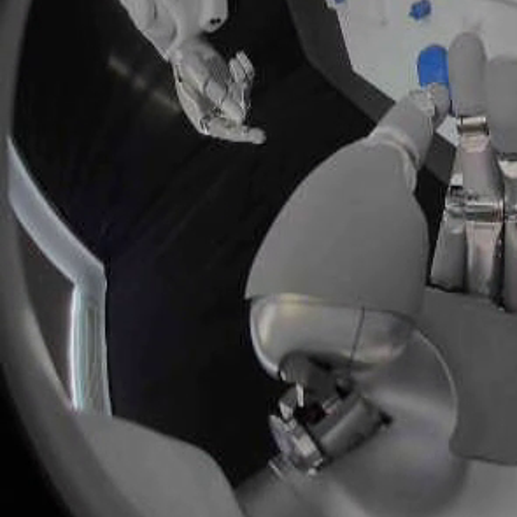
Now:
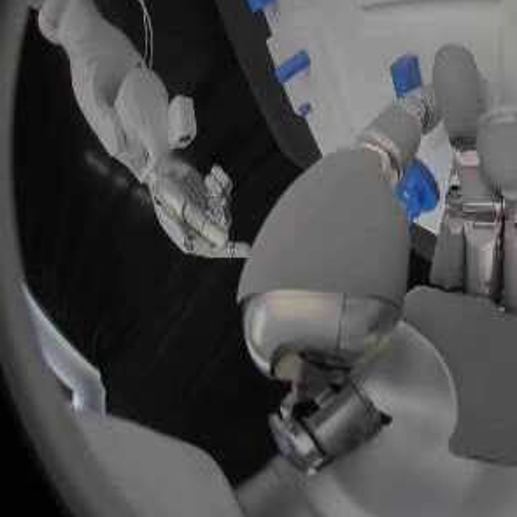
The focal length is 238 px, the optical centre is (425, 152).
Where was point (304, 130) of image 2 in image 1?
[334, 26]
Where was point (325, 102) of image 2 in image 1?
out of view
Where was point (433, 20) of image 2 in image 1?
out of view
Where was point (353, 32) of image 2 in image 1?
out of view
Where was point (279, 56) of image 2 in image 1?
out of view
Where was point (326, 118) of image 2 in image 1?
[360, 5]
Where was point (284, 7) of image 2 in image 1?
out of view
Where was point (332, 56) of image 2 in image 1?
out of view
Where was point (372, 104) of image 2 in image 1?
out of view
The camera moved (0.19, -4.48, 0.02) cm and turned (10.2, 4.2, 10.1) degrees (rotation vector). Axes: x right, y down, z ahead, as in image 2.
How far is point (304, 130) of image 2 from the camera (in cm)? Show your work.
In image 1: (334, 26)
Lens distortion: too large to triangulate
Depth ≈ 40.1 cm
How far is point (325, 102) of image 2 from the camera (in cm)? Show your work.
In image 1: out of view, so can't triangulate
Depth ≈ 25.9 cm
